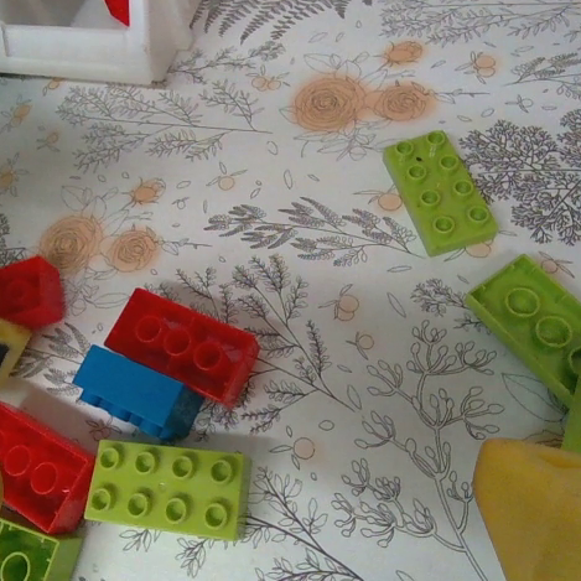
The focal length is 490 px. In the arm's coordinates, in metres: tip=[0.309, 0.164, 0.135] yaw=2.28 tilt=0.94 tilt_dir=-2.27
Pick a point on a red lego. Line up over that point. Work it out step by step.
Red lego: at (182, 343)
Going straight down, the gripper lands at: (300, 503)
Error right in the image ~ -0.046 m
Error up in the image ~ 0.067 m
Image right, in the arm's axes = (cos(yaw), sin(yaw)) = (cos(2.28), sin(2.28)) = (-0.651, 0.759)
Image up, in the arm's axes = (-sin(yaw), cos(yaw)) = (-0.759, -0.651)
Move = error right * image right + error up * image up = -0.046 * (-0.651, 0.759) + 0.067 * (-0.759, -0.651) = (-0.021, -0.079) m
Goal = tip + move = (0.309, 0.164) + (-0.021, -0.079) = (0.288, 0.085) m
Length of the move = sqrt((-0.021)**2 + (-0.079)**2) = 0.082 m
Lined up to begin with (within 0.02 m)? 0.082 >= 0.02, so no
